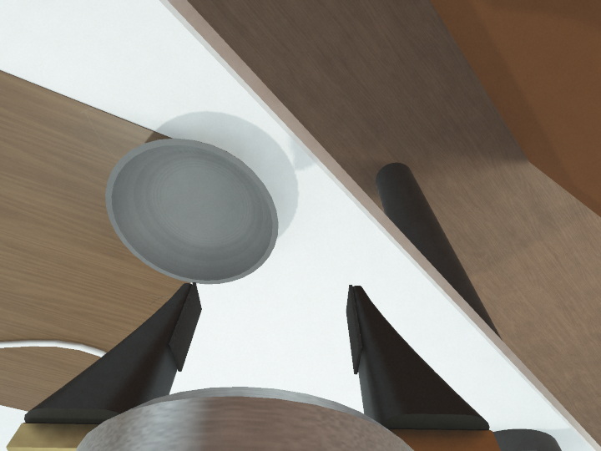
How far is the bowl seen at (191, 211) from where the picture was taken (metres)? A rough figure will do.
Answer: About 0.19 metres.
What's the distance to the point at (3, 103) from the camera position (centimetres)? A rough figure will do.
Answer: About 16 centimetres.
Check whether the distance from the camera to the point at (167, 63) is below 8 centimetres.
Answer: No.
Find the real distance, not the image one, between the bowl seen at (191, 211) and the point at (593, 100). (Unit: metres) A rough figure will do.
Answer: About 0.42 metres.
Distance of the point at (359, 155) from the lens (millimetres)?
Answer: About 813 millimetres.
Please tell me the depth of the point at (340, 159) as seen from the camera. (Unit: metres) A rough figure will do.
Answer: About 0.82 metres.
